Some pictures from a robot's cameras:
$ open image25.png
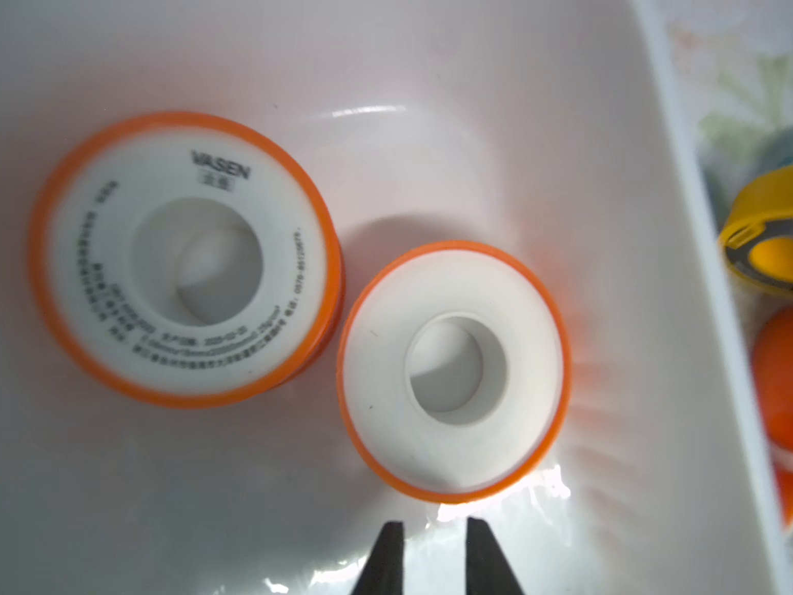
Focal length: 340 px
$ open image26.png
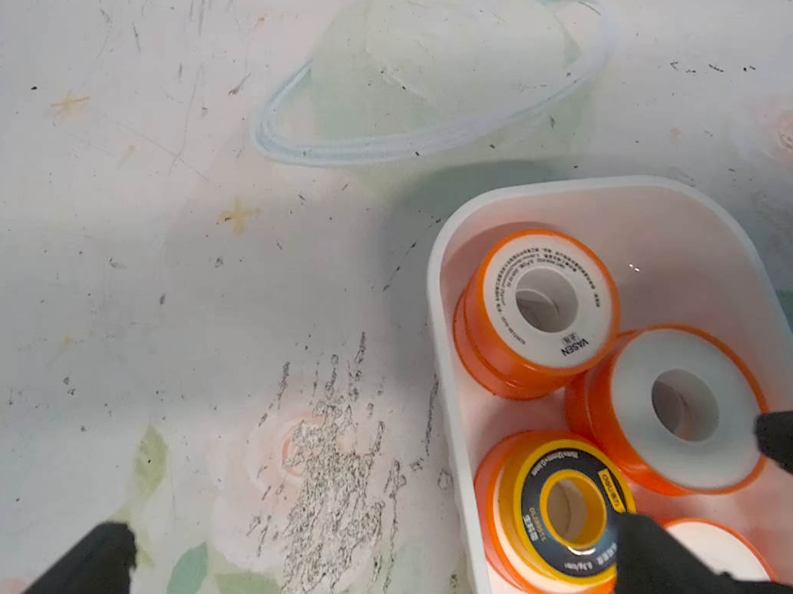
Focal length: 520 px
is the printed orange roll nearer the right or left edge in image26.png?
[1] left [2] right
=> 2
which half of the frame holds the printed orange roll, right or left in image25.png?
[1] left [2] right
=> 1
